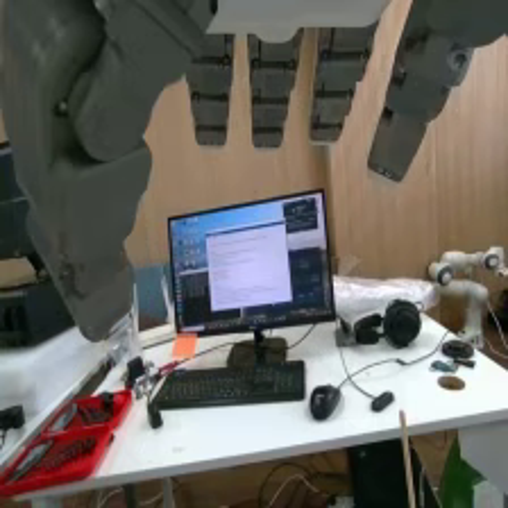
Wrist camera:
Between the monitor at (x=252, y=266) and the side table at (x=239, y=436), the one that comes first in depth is the side table.
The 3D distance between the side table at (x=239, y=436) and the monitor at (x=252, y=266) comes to 427 millimeters.
